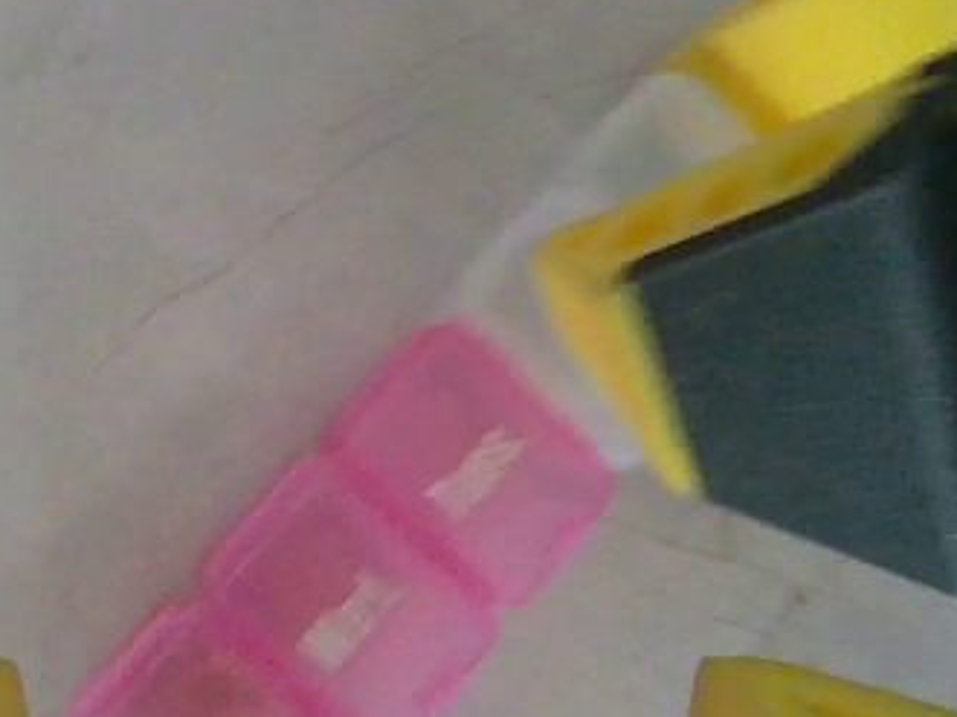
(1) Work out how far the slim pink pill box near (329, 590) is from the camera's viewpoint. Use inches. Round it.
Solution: approx. 6 in
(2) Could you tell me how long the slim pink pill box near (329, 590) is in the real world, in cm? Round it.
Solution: approx. 4 cm
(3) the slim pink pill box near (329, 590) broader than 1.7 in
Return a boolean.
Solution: false
